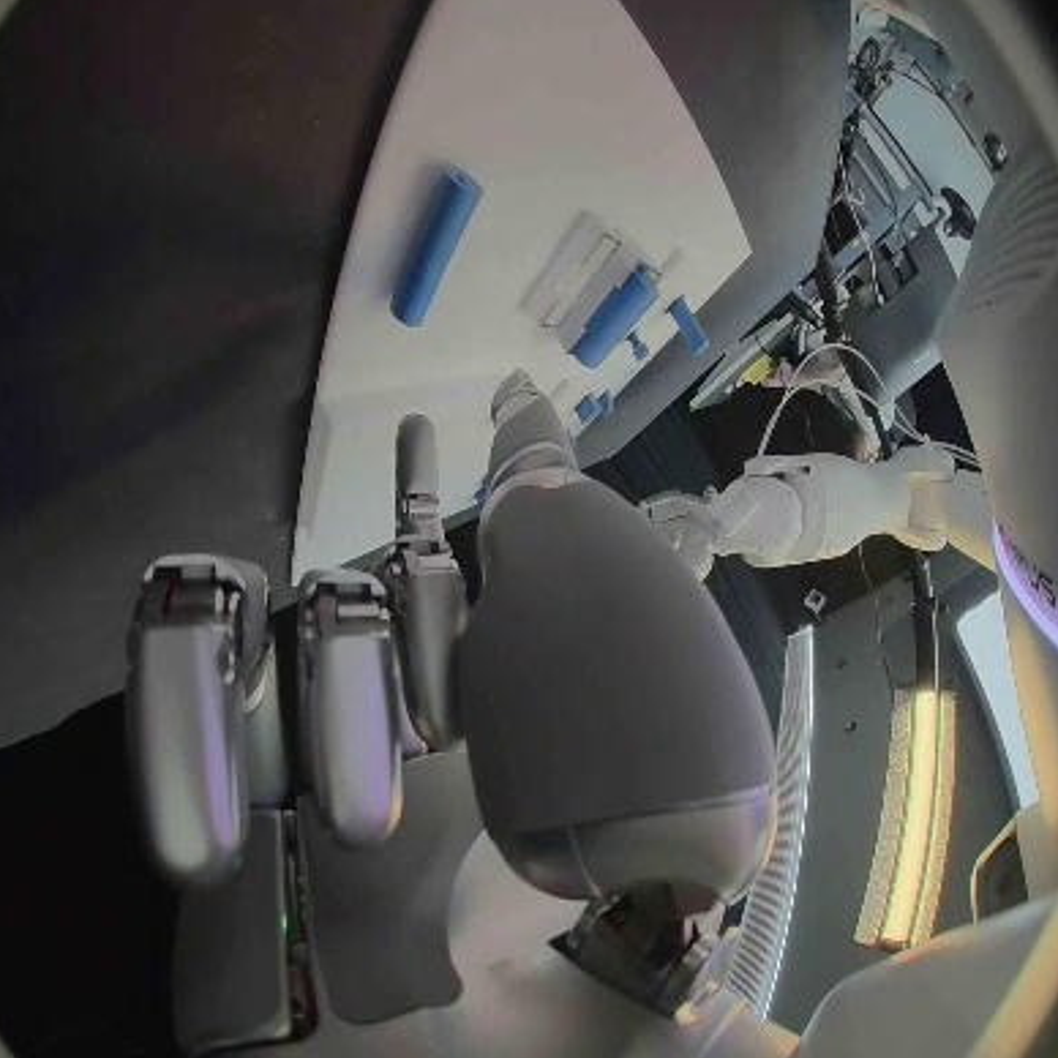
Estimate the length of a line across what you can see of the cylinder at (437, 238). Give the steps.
Actual span ≈ 4.9 cm
Opposite edges: (403, 323), (465, 172)
Span in pixels = √((465 − 403)² + (323 − 172)²) = 163 px
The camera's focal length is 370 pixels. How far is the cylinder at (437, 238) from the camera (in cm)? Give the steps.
Distance = focal length × actual span ÷ span in pixels = 370 × 4.9 ÷ 163 = 11.1 cm
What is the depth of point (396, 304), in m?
0.123
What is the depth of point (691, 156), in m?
0.135
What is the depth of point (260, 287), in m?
0.099
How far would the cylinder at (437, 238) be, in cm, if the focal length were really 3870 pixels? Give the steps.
Distance = focal length × actual span ÷ span in pixels = 3870 × 4.9 ÷ 163 = 116.3 cm
